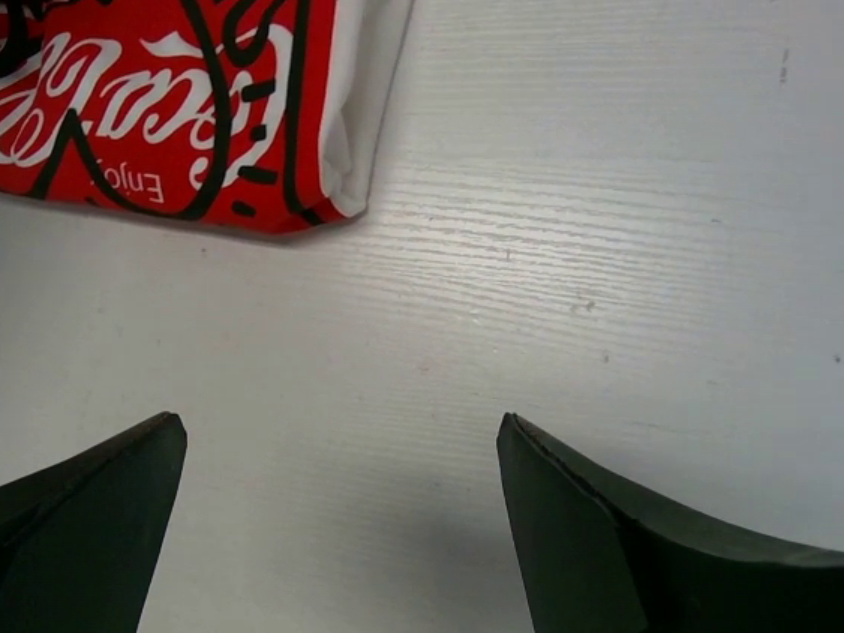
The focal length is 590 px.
Operator check: the cloth located at x=206, y=108 left or right of TCP?

Left, I think.

how far ahead of the gripper tips is the cloth located at x=206, y=108 along its axis
I need it in centimetres.

16.1 cm.

